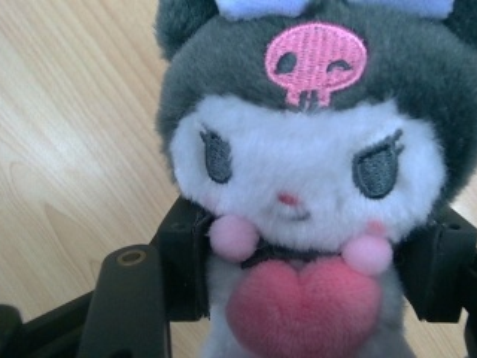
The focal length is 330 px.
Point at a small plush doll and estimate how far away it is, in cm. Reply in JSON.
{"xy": [324, 108], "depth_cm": 6.4}
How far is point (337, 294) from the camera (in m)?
0.07
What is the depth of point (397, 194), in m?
0.07
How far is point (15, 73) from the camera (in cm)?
24.9
